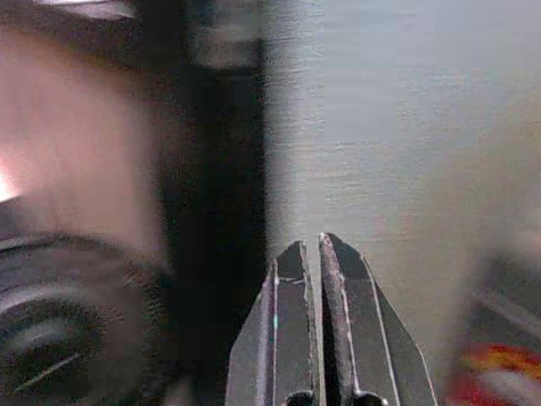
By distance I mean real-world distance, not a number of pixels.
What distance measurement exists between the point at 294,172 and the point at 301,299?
217 millimetres

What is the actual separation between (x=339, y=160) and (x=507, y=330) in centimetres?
14.1

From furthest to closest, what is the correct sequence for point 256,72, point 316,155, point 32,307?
1. point 32,307
2. point 316,155
3. point 256,72

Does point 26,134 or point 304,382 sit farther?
point 26,134

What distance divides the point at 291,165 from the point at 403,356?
0.739 feet

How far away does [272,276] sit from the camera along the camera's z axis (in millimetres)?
91

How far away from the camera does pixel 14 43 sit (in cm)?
78.4

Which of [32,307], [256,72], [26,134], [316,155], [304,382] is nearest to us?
[304,382]

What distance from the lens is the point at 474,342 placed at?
0.296 m

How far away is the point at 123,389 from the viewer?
2.004ft

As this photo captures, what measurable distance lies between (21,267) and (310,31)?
447 millimetres

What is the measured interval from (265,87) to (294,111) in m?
0.024

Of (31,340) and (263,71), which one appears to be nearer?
(263,71)

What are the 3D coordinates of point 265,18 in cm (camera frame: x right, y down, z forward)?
(-0.3, -9.3, 23.3)

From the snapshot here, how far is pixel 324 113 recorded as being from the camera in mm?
284

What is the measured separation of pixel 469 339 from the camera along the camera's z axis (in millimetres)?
298

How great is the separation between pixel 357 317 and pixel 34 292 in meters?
0.552

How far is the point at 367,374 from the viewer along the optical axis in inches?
2.76

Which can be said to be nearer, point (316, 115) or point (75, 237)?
point (316, 115)

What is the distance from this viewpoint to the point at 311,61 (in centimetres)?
26.0

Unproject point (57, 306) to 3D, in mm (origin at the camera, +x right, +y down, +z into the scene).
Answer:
(-260, 126, 553)

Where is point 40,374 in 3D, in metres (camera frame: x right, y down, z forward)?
(-0.280, 0.209, 0.552)

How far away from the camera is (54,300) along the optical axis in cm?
54.9
